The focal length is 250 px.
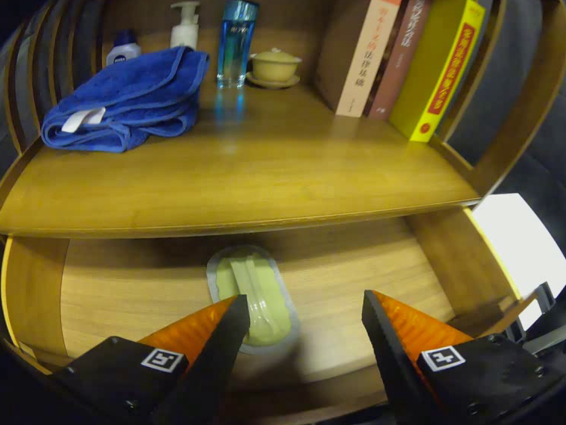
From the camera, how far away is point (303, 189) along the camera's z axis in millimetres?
200

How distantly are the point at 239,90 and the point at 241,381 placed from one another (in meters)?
0.463

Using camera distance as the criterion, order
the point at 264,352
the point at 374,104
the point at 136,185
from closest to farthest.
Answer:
the point at 136,185 < the point at 264,352 < the point at 374,104

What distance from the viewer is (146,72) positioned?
19.6 centimetres

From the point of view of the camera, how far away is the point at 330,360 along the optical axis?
21.7 centimetres

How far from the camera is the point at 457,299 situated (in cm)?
24.9

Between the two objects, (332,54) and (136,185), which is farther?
(332,54)

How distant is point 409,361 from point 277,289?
0.200 metres

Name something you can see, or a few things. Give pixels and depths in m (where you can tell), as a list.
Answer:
- pulled-out drawer [116,290]: 0.228 m
- tabletop [237,177]: 0.201 m
- pale green packet [256,290]
- blue towel [131,97]: 0.188 m

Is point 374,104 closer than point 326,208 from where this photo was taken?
No

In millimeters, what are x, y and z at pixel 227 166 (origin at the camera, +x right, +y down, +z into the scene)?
(-50, -45, 210)

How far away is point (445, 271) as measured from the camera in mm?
277

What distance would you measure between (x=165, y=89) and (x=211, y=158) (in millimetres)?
105

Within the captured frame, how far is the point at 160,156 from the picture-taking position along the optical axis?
209 mm

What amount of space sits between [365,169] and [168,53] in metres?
0.280

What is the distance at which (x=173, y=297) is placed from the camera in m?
0.240

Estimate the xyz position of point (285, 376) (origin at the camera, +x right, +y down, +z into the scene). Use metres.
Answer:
(-0.003, 0.195, 0.202)

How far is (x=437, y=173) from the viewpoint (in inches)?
9.91
